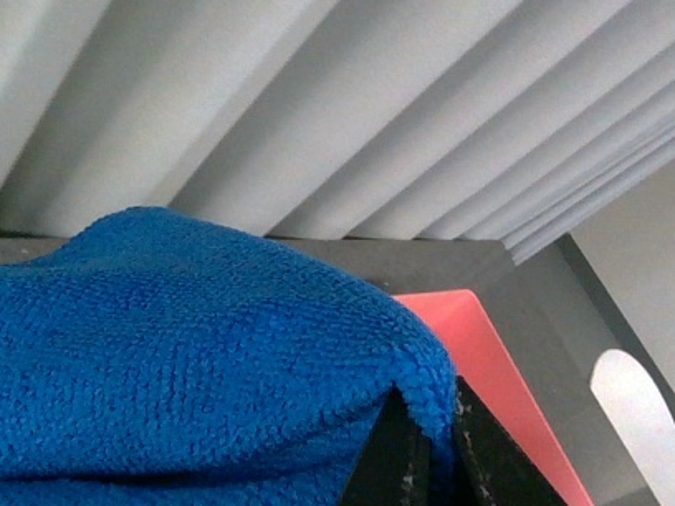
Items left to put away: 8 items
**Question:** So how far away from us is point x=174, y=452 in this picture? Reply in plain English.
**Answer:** Roughly 99 mm.

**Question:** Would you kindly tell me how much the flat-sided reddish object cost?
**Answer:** I'm sorry, but I can't tell its price from the photo.

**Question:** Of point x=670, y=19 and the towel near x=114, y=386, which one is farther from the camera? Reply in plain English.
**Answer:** Point x=670, y=19 is further away.

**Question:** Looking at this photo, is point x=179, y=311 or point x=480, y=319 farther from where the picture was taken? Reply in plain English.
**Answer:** Point x=480, y=319 is more distant.

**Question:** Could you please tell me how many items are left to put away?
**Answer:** There are 8 items left to put away.

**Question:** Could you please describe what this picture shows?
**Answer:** A fuzzy blue cloth is by dark gripper fingers, with a reddish object, a grey floor, a white rounded object and a white ridged surface around it.

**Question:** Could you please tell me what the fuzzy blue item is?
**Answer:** A blue towel or cloth

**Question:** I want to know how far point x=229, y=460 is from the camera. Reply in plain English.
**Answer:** 98 mm from the camera.

